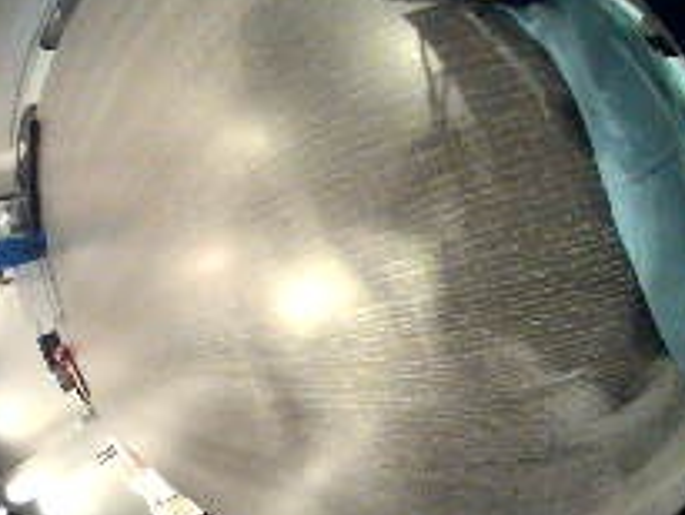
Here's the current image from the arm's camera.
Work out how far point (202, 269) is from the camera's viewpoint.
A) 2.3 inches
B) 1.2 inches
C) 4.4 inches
C) 4.4 inches
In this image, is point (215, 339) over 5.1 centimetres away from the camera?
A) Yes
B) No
A) Yes
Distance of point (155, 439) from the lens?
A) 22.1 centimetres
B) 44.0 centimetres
A) 22.1 centimetres
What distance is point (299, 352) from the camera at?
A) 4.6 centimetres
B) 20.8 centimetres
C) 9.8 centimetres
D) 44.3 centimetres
C) 9.8 centimetres
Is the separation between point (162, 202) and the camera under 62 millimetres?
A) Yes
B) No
B) No
